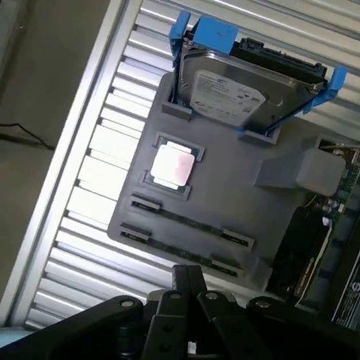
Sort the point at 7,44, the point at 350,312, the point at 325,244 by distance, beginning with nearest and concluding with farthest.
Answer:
the point at 325,244
the point at 350,312
the point at 7,44

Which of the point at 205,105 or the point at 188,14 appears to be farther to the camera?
the point at 205,105

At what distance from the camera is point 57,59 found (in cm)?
119.6

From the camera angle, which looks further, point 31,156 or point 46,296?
point 31,156

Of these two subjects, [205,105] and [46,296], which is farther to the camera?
[46,296]

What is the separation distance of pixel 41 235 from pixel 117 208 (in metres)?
0.104

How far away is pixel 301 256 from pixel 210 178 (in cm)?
12.6

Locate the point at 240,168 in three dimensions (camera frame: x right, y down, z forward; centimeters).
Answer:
(7.0, -1.3, 34.6)

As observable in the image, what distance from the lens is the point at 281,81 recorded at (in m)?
0.203

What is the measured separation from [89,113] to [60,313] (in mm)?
248

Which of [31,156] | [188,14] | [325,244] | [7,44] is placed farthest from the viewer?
[31,156]

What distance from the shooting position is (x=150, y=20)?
0.356 meters

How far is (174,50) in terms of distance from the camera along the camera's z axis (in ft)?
0.693

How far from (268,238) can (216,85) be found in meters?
0.190

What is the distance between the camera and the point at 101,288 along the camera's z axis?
1.157ft

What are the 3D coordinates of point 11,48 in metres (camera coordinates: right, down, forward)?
(-0.667, -0.517, 1.125)

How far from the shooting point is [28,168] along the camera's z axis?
1209mm

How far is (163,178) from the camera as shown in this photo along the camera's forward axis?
331 millimetres

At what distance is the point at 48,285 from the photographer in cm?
35.2

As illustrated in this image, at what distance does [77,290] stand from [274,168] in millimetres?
269

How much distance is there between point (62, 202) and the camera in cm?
35.1

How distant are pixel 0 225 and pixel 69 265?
1063 millimetres

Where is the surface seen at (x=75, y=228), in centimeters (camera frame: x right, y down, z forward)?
(-12.8, 5.9, 35.3)
